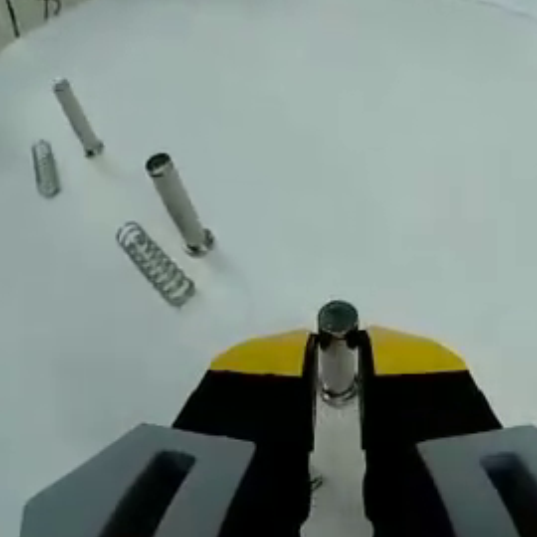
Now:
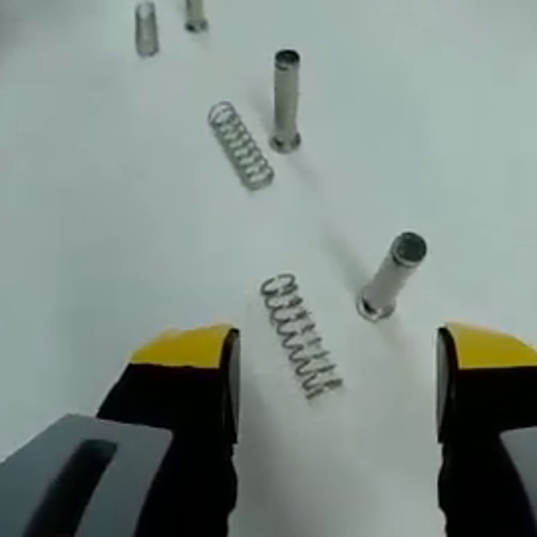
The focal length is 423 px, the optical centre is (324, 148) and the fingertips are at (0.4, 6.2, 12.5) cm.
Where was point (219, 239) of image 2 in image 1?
[158, 364]
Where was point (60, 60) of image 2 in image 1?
out of view
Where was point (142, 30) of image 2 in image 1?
[41, 171]
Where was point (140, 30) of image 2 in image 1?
[39, 172]
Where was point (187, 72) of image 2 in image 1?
[93, 200]
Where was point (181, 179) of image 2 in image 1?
[109, 313]
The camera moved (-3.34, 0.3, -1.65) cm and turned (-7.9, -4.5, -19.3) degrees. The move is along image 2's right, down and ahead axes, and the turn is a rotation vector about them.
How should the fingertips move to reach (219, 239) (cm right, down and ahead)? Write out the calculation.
Same point in image 1: (158, 364)
Lens distortion: too large to triangulate
Depth by eye ~ 18.4 cm
Right of the camera ~ -4.7 cm
Down from the camera ~ 4.1 cm
Offset = (right, down, depth) - fingertips = (-4.7, 4.1, 18.4) - (0.4, 6.2, 12.5) = (-5.1, -2.1, 5.9) cm
If I closed now, would that point be between the fingertips? no
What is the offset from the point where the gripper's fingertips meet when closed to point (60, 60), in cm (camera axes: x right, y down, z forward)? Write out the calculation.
Same point in image 1: out of view, so can't triangulate
Depth by eye ~ 25.5 cm
Right of the camera ~ -18.8 cm
Down from the camera ~ -6.3 cm
Offset = (right, down, depth) - fingertips = (-18.8, -6.3, 25.5) - (0.4, 6.2, 12.5) = (-19.2, -12.5, 13.0) cm
If I closed now, would that point be between the fingertips? no
